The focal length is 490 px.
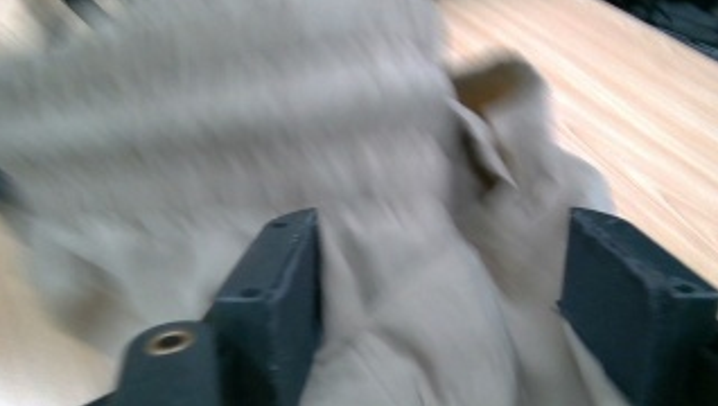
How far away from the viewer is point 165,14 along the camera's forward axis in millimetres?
155

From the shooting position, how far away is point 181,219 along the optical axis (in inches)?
6.89

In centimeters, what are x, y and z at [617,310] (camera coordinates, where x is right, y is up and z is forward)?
(4.3, -1.8, 7.7)

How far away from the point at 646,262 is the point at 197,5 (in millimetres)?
144

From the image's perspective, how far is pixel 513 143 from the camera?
0.604 ft

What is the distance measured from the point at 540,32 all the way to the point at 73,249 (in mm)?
379

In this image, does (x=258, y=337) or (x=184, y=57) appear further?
(x=184, y=57)

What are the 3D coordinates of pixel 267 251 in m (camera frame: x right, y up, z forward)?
(-0.015, -0.008, 0.086)

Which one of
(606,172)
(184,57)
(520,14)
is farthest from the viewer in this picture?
(520,14)

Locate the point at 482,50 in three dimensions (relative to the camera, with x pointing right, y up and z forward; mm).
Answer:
(98, 122, 385)

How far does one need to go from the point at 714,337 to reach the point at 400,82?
0.405 feet

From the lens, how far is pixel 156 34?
0.16 metres

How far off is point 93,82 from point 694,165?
1.109 ft

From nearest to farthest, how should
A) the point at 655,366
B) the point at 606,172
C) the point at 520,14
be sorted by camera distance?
the point at 655,366 < the point at 606,172 < the point at 520,14

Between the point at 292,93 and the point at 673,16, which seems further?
the point at 673,16

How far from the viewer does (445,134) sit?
0.18m

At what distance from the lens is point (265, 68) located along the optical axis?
16.1cm

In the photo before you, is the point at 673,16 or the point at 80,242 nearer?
the point at 80,242

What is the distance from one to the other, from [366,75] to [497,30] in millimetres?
288

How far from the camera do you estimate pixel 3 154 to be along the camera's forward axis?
171 mm

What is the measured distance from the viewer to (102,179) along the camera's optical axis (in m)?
0.17

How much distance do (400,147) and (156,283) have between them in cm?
9.6

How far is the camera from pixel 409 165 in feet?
0.57
